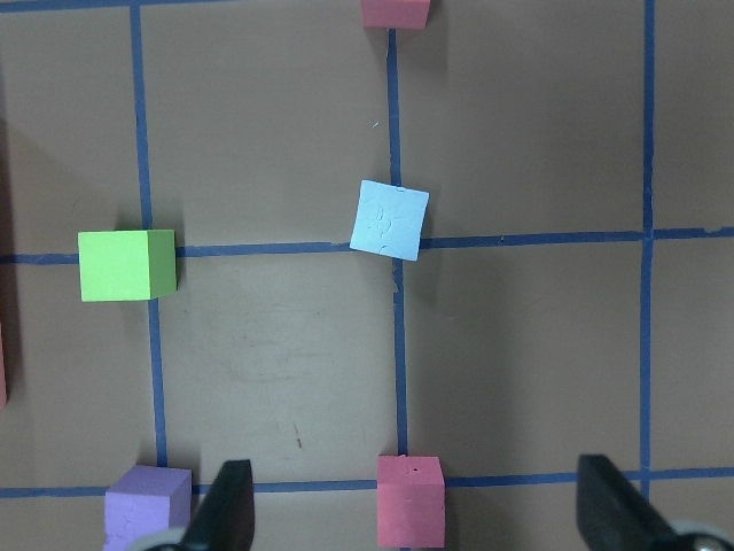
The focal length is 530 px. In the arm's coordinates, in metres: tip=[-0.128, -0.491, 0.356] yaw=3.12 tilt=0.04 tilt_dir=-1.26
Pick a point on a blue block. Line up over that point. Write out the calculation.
Blue block: pixel (391, 211)
Going straight down, the gripper lands at: (388, 311)
Offset right in the image ~ 0.002 m
Offset up in the image ~ 0.094 m
Image right, in the arm's axes = (cos(yaw), sin(yaw)) = (cos(3.12), sin(3.12)) = (-1.000, 0.022)
Image up, in the arm's axes = (-sin(yaw), cos(yaw)) = (-0.022, -1.000)
Move = offset right * image right + offset up * image up = 0.002 * (-1.000, 0.022) + 0.094 * (-0.022, -1.000) = (-0.004, -0.094) m
Target = tip + move = (-0.128, -0.491) + (-0.004, -0.094) = (-0.132, -0.585) m
Length of the move = sqrt((-0.004)**2 + (-0.094)**2) = 0.094 m
Lined up already (within 0.02 m)? 0.094 >= 0.02, so no
